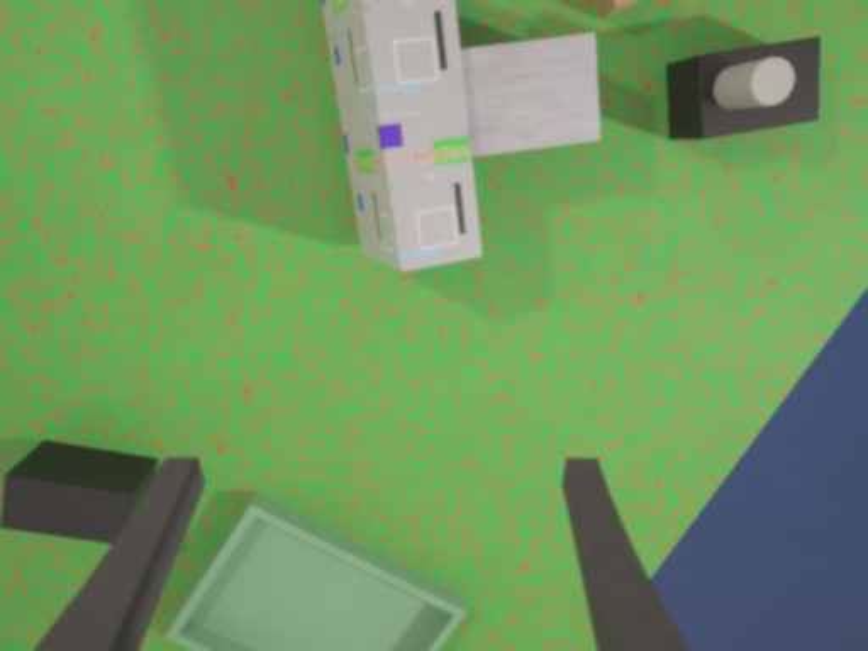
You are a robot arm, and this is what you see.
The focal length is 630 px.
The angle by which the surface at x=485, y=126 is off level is 0°.
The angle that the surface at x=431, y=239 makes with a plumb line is 75°.
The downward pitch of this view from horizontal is 73°.
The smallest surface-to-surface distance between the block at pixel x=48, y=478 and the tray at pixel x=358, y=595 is 5.5 centimetres.
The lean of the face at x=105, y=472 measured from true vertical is 0°.
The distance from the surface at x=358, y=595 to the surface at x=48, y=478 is 22.1 centimetres.
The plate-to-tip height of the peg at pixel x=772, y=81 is 3.6 centimetres.
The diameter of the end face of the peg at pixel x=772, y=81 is 2.2 centimetres.
